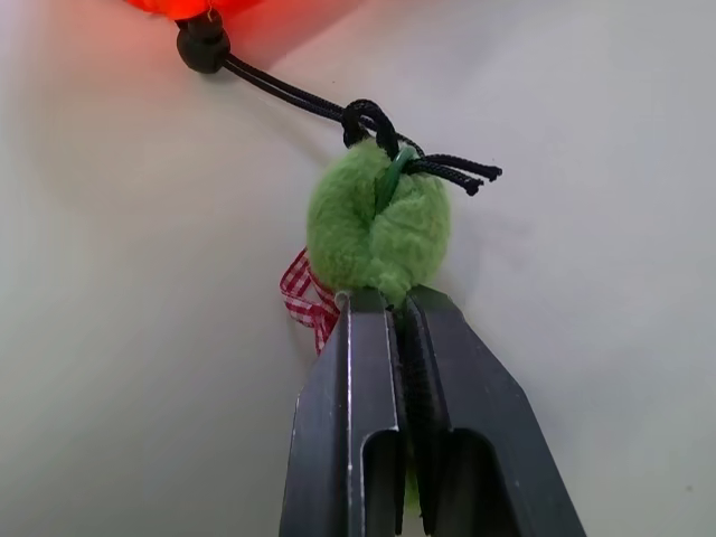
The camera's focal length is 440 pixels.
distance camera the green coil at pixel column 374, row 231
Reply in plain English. Along the camera's viewing axis, the green coil at pixel column 374, row 231 is 10 centimeters out.
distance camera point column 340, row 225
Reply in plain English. Along the camera's viewing axis, point column 340, row 225 is 10 centimeters out.
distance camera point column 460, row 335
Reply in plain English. Along the camera's viewing axis, point column 460, row 335 is 7 centimeters out.
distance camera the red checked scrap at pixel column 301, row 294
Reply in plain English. Along the camera's viewing axis, the red checked scrap at pixel column 301, row 294 is 11 centimeters out.
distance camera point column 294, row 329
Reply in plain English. Along the camera's viewing axis, point column 294, row 329 is 11 centimeters out.
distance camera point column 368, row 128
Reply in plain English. Along the camera's viewing axis, point column 368, row 128 is 11 centimeters out.
